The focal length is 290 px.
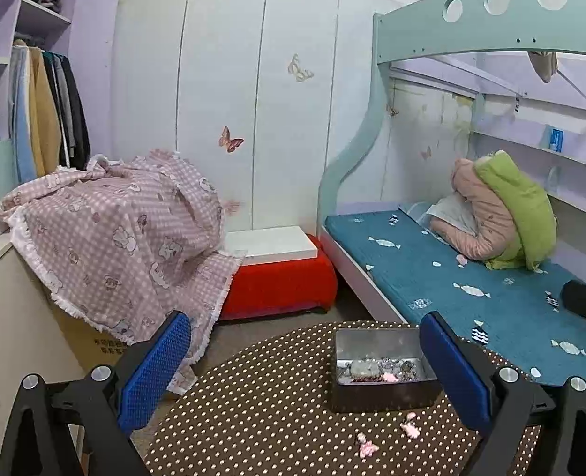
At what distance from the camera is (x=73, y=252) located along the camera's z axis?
644 mm

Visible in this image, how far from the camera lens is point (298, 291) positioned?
4.641 ft

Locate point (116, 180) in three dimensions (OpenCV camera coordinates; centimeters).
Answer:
(-59.5, -18.8, 81.9)

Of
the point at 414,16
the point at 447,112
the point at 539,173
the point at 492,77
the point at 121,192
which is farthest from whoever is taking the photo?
the point at 447,112

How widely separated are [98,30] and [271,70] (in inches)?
36.90

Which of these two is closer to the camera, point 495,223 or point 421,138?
point 495,223

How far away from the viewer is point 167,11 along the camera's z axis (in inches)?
38.61

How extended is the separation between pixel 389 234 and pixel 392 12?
121.0 cm

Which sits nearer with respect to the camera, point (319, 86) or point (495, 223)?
point (495, 223)

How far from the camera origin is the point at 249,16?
1108 mm

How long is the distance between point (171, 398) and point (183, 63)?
1492 mm

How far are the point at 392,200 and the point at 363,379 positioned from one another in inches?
61.59

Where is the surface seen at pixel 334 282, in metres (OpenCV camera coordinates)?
(0.210, 0.231, 1.460)

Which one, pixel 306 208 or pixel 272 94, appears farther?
pixel 306 208

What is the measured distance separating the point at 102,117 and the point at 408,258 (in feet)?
5.283

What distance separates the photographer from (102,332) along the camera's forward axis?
31.32 inches

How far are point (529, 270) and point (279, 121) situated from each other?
5.053 feet

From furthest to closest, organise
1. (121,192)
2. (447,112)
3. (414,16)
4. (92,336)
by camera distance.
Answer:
1. (447,112)
2. (414,16)
3. (92,336)
4. (121,192)

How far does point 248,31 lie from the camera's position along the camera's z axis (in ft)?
3.757

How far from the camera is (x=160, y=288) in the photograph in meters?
0.766

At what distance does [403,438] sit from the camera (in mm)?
267

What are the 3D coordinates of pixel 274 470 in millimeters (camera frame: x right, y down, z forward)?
(-24, 254, 238)

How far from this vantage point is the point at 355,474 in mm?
230
